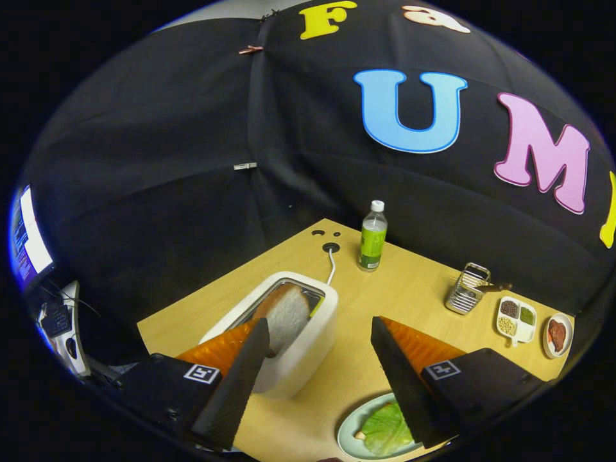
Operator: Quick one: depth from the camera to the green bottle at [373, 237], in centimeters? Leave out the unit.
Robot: 48.8
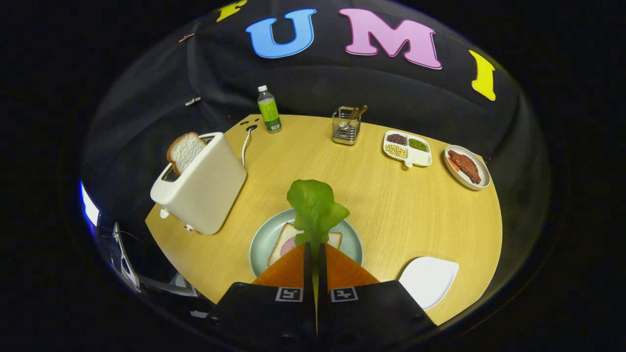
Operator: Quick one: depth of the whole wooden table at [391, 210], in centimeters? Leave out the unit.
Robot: 31.5
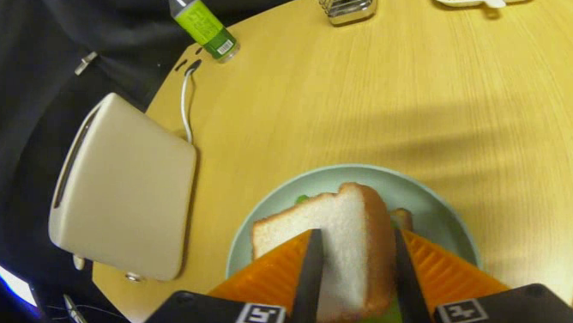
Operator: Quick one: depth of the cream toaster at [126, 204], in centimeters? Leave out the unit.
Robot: 26.2
